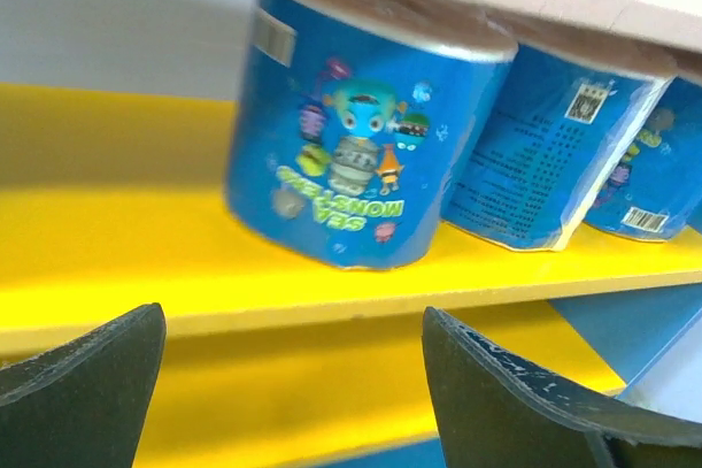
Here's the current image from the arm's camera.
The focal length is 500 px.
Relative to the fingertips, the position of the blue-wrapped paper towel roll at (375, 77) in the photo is higher.
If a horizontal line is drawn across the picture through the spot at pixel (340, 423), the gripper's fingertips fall above it.
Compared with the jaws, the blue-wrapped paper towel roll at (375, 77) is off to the right.
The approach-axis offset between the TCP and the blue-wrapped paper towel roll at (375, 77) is 7.9 cm.
